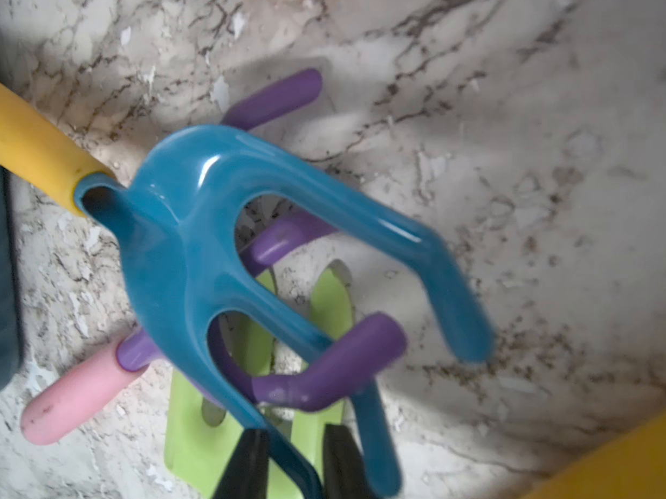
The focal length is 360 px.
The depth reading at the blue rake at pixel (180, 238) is 9.0 cm.
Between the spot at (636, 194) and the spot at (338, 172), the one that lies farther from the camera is the spot at (338, 172).
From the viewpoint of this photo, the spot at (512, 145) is 8.7 cm away.
